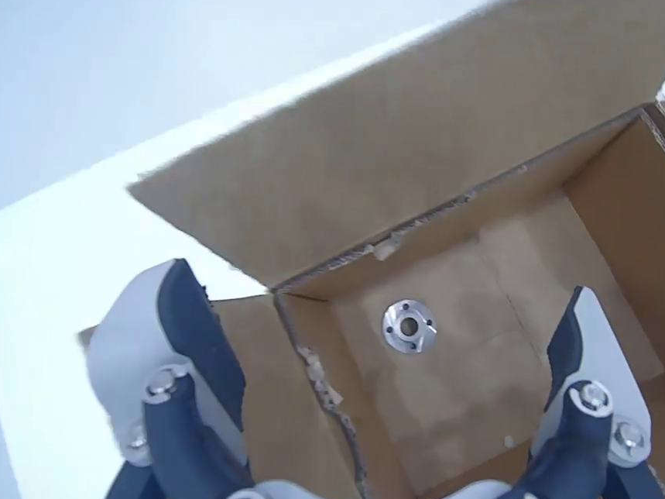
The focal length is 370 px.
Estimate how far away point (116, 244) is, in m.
0.434
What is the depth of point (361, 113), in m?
0.159
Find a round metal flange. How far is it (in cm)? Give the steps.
Position in the image: (409, 323)
Endpoints: (382, 326), (436, 326)
Size in pixels = 436 − 382 = 54 px
True size ≈ 5.7 cm
Depth = focal length × true size / size in pixels = 370 × 5.7 / 54 = 39.1 cm
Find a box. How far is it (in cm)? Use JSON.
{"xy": [502, 164], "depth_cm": 24.2}
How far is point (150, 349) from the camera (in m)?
0.079
